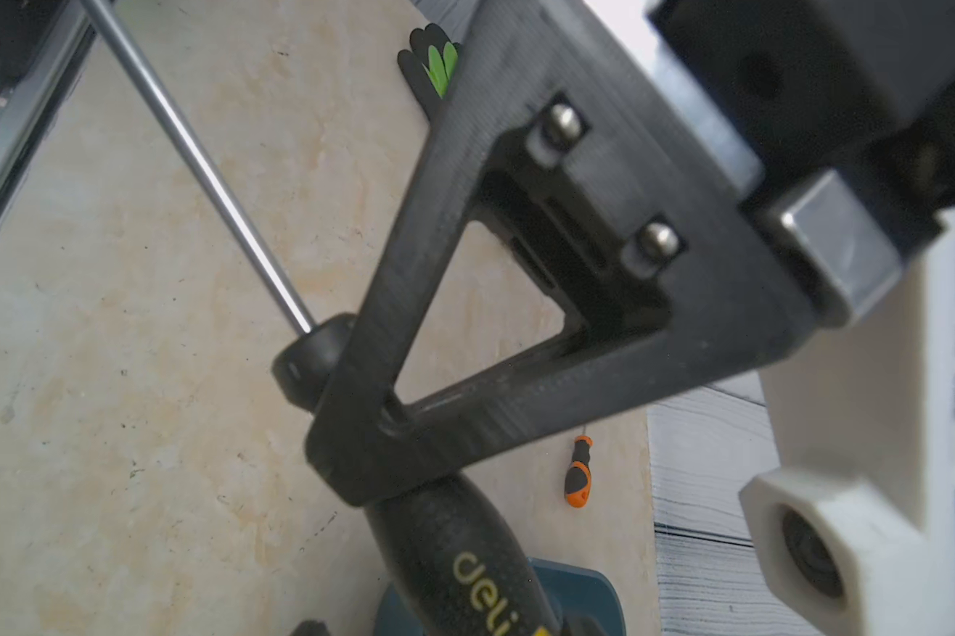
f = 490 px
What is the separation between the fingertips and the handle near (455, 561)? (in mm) about 15 mm
